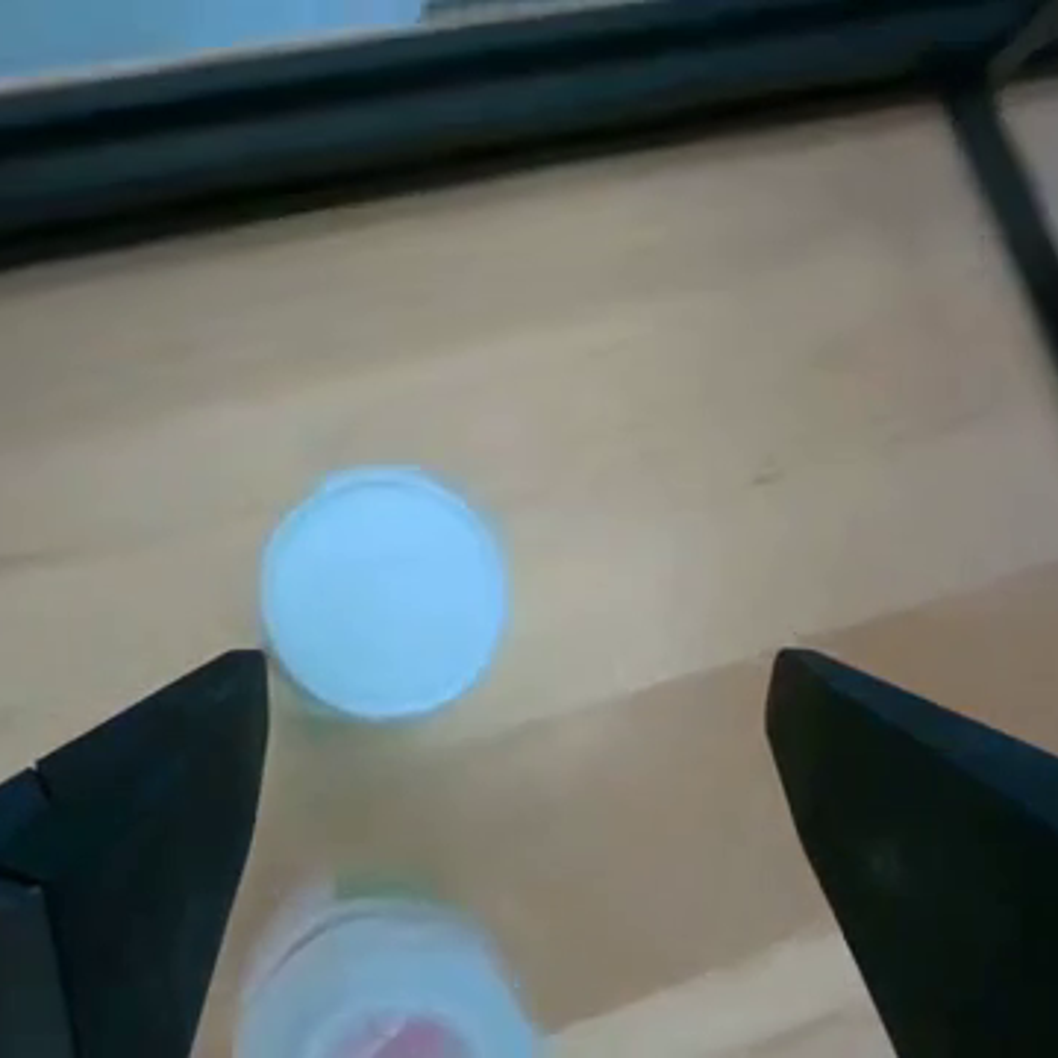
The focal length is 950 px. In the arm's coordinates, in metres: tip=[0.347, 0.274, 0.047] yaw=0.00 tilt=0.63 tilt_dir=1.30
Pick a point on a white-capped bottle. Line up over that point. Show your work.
White-capped bottle: at (383, 592)
Spot straight below the gripper: (433, 730)
Gap right in the picture ≈ -0.017 m
Gap up in the picture ≈ 0.010 m
Picture right, in the arm's axes = (cos(yaw), sin(yaw)) = (cos(0.00), sin(0.00)) = (1.000, 0.000)
Picture up, in the arm's axes = (-sin(yaw), cos(yaw)) = (0.000, 1.000)
Move = gap right × picture right + gap up × picture up = -0.017 × (1.000, 0.000) + 0.010 × (0.000, 1.000) = (-0.017, 0.010) m
New position = tip + move = (0.347, 0.274) + (-0.017, 0.010) = (0.330, 0.284) m
Length of the move = √((-0.017)² + 0.010²) = 0.01972 m
Lined up already (within 0.02 m)? 0.01972 < 0.02, so yes
